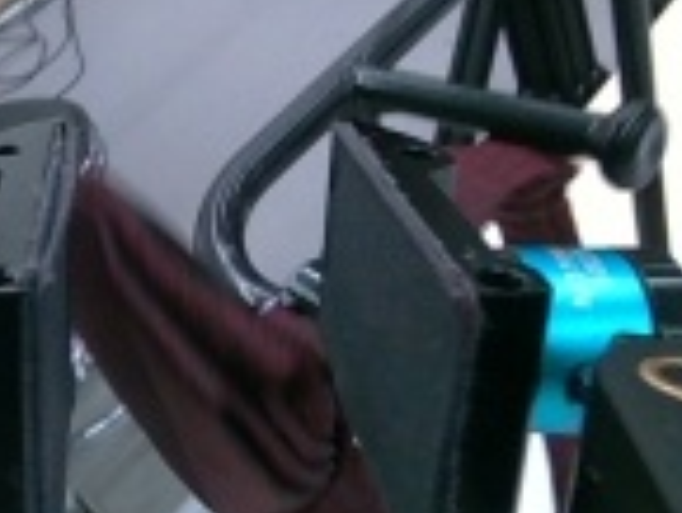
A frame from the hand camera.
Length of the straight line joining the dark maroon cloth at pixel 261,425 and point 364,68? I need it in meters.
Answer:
0.068m
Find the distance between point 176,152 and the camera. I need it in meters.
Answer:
1.754m
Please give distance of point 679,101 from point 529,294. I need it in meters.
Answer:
0.404m
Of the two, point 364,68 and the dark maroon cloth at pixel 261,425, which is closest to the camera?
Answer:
The dark maroon cloth at pixel 261,425
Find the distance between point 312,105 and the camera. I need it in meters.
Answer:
0.174m
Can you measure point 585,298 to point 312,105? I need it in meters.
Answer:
0.096m
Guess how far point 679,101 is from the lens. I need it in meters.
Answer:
0.459m
